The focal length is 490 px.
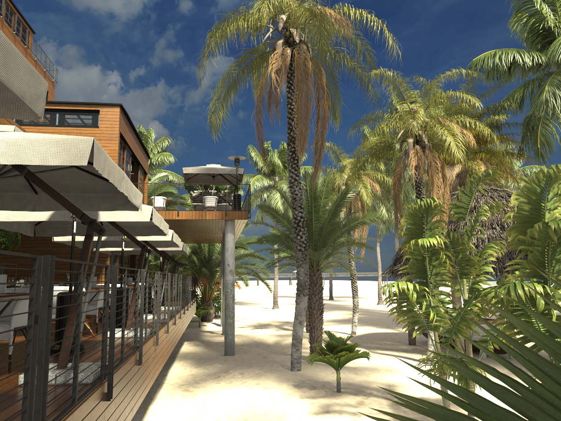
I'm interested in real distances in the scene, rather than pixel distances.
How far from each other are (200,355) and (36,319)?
49.6 feet

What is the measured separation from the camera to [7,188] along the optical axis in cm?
553

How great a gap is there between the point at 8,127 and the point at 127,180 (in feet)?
3.68

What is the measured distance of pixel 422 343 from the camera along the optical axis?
20.2 metres

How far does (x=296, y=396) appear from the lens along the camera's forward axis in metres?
11.0

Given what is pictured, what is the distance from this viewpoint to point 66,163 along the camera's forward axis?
3440 mm

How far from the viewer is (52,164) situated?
3.43m

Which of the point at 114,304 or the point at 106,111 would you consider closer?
the point at 114,304

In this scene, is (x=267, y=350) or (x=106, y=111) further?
(x=267, y=350)

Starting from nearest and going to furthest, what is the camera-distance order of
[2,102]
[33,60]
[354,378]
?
[2,102], [354,378], [33,60]

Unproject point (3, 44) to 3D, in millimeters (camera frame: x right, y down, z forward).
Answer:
(-1136, -643, 1989)

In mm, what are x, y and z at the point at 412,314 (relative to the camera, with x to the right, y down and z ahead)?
(2263, 1944, 8309)

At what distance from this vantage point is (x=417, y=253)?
26.2 feet

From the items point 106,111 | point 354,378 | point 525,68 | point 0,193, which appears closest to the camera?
point 0,193

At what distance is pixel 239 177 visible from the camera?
20.9 m

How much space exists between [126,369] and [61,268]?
41.0 ft

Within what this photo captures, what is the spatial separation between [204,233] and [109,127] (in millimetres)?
7131

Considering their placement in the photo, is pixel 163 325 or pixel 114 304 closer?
pixel 114 304

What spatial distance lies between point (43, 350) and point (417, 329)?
694cm

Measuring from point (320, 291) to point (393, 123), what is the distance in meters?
6.08

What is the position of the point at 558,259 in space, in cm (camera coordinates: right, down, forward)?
(335, 70, 586)

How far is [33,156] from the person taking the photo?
3419 mm

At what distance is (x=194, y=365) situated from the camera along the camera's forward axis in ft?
49.6
